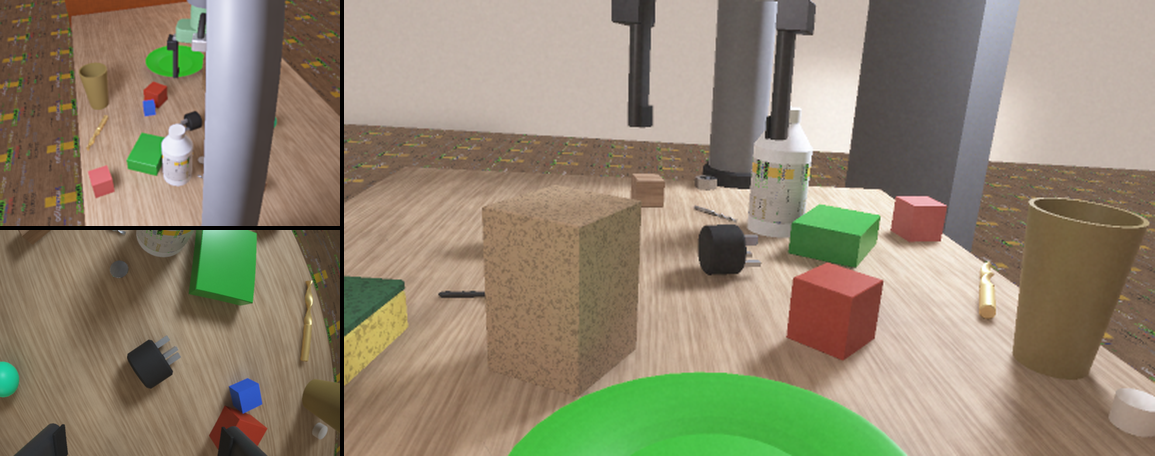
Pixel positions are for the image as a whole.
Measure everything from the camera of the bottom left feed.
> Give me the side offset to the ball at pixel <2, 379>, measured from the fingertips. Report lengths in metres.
About 0.155 m left.
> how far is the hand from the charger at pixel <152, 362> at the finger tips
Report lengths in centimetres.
Around 9.1 cm, I'd say.
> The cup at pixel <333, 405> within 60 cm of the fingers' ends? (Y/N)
Y
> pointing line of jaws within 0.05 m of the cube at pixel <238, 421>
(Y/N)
N
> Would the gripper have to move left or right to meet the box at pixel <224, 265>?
Right, that's it.
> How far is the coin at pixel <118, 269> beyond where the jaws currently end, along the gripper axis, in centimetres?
Approximately 11.1 cm.
